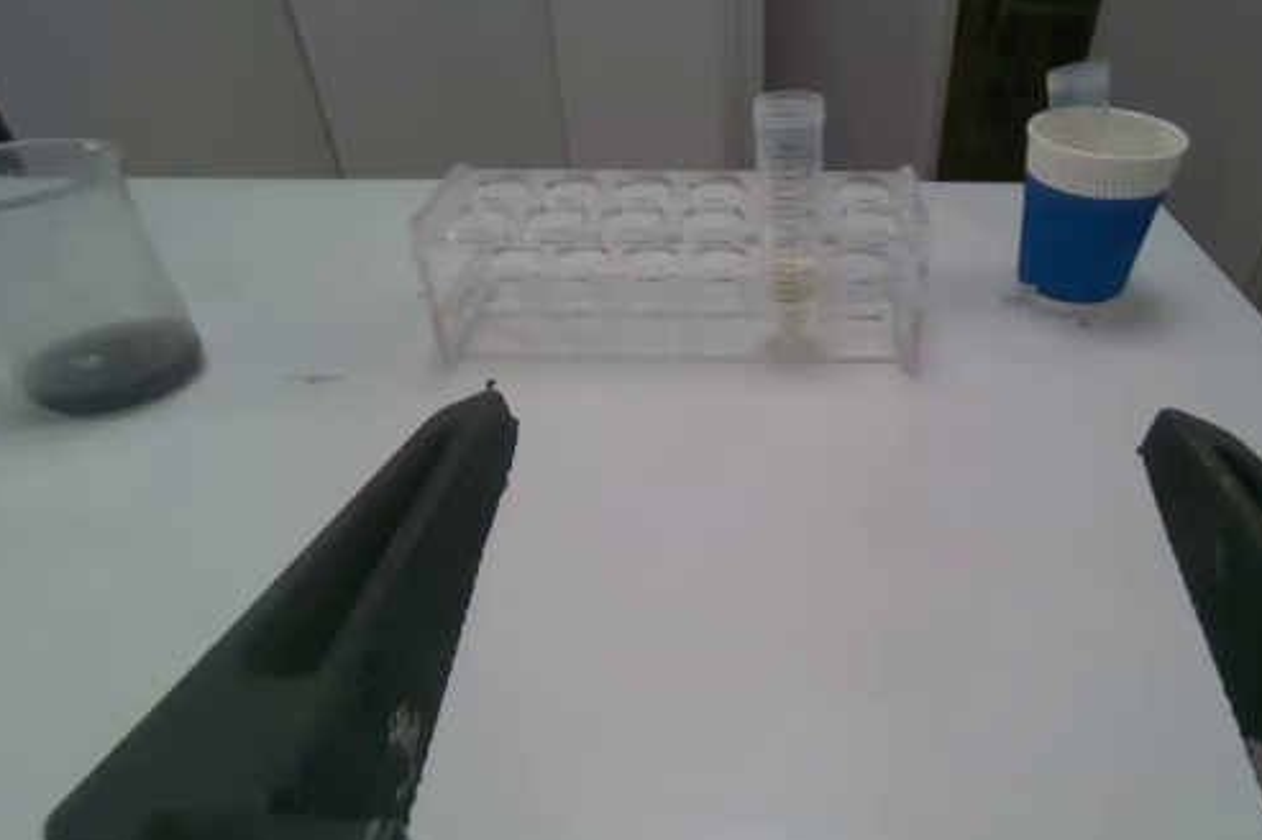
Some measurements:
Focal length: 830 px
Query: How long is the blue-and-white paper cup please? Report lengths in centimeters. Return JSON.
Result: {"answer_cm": 10.5}
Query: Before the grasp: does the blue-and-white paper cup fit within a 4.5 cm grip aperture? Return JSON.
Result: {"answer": false}
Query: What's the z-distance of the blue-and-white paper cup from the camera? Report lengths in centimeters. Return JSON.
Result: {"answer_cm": 40.4}
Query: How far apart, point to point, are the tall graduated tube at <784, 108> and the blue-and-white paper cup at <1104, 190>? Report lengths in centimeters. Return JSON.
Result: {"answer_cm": 16.5}
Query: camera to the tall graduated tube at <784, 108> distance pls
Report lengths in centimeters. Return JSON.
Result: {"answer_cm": 36.0}
